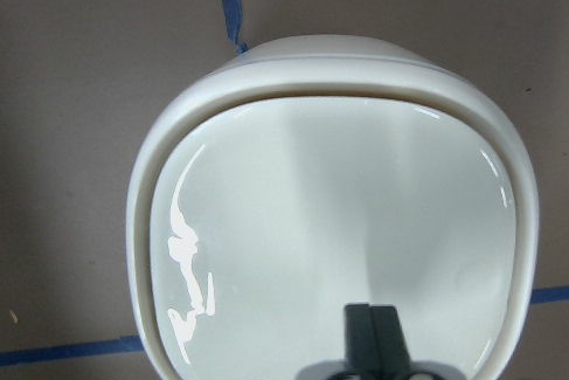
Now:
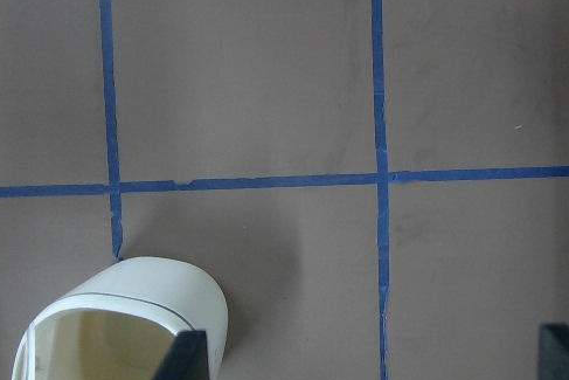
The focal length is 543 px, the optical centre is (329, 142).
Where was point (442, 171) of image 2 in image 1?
out of view
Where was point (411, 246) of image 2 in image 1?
out of view
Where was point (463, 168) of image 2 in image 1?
out of view
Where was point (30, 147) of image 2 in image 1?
out of view
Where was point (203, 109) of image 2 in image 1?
out of view
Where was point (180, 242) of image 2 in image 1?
[345, 8]
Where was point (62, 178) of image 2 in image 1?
out of view
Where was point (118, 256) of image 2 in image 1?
[239, 43]
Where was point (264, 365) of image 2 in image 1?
hidden
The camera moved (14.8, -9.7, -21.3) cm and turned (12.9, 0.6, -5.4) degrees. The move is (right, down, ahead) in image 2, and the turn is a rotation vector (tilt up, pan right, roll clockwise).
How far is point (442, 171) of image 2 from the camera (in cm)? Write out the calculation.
In image 1: out of view, so can't triangulate
Depth: about 50.5 cm
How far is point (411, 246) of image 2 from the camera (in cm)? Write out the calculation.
In image 1: out of view, so can't triangulate
Depth: about 51.0 cm
